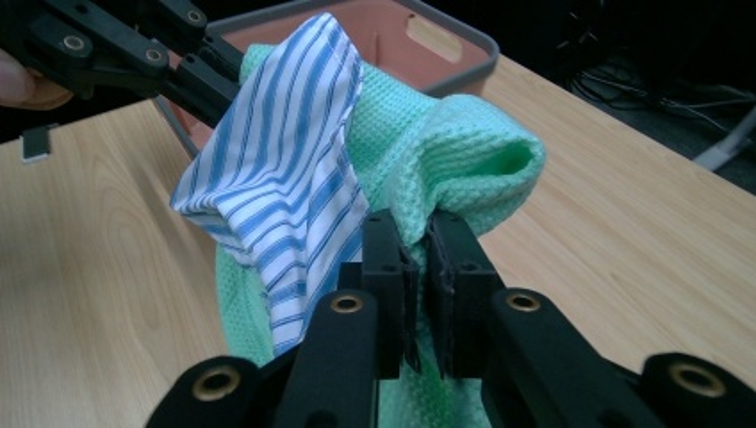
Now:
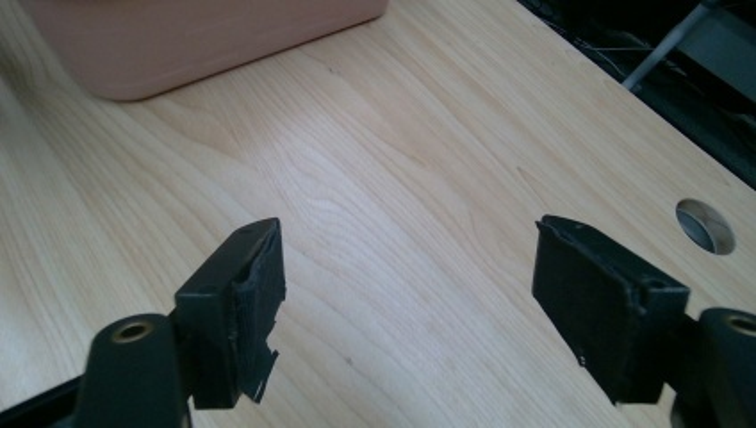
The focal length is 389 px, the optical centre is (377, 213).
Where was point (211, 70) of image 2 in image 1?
hidden
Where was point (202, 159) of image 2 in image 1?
hidden
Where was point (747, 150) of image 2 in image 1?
out of view
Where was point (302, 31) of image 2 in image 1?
hidden
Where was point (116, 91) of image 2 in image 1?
hidden
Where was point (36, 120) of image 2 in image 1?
[210, 260]
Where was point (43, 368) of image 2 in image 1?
out of view
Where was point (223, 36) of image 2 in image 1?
hidden
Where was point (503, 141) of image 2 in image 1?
[593, 248]
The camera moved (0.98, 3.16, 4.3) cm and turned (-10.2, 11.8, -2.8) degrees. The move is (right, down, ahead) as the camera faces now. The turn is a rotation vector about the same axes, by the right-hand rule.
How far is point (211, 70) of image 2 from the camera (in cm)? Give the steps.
In image 1: hidden, so can't triangulate
Depth by eye ≈ 25.7 cm
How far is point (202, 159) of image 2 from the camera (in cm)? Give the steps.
In image 1: hidden, so can't triangulate
Depth by eye ≈ 23.1 cm
